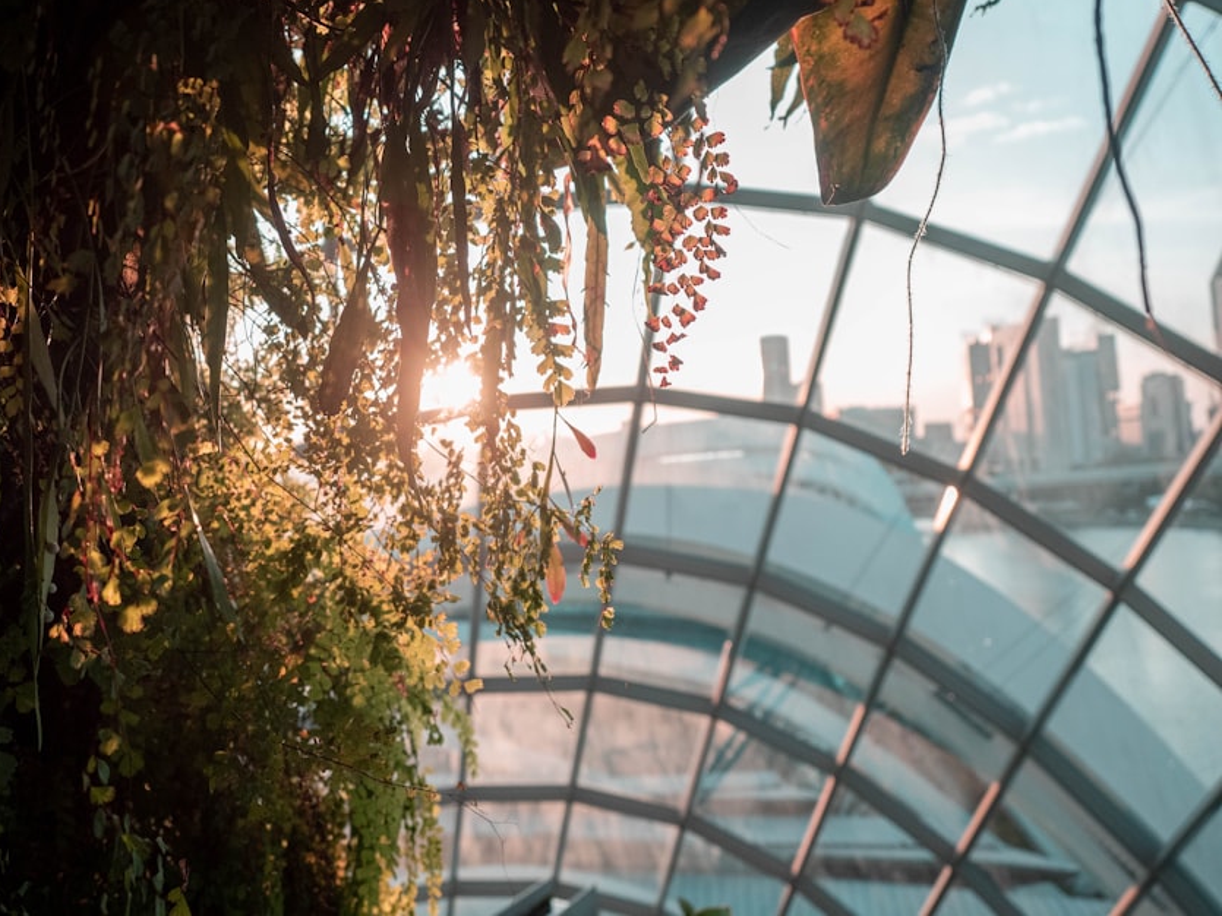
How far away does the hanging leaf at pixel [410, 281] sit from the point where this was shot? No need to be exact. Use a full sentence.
The camera is separated from the hanging leaf at pixel [410, 281] by 1.5 m.

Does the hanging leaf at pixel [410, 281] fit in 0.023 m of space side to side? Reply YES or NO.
NO.

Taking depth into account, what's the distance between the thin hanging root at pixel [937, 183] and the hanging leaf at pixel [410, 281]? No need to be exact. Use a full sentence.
The Euclidean distance from the thin hanging root at pixel [937, 183] to the hanging leaf at pixel [410, 281] measures 0.5 m.

